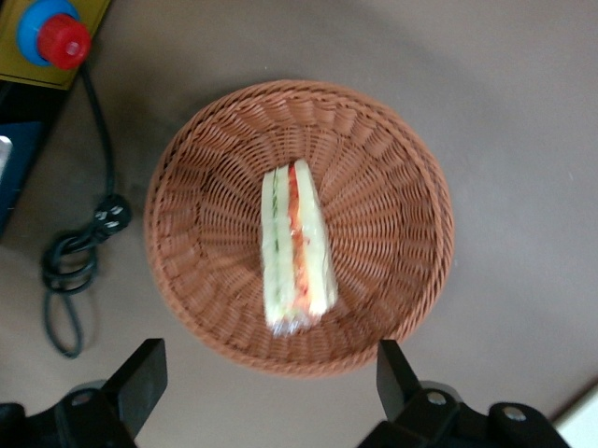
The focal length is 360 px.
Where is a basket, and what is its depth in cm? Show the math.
Pixel: (392, 168)
Edges: (145, 228), (453, 228)
Size in pixels = 453 - 145 = 308 px
Real size ~ 29.0 cm
Distance from the camera = focal length * real size / size in pixels = 360 * 29.0 / 308 = 33.9 cm
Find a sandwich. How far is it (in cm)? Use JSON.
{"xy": [297, 246], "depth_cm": 30.1}
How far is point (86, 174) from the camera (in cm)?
39.3
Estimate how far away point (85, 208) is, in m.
0.404
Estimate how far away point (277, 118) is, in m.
0.341
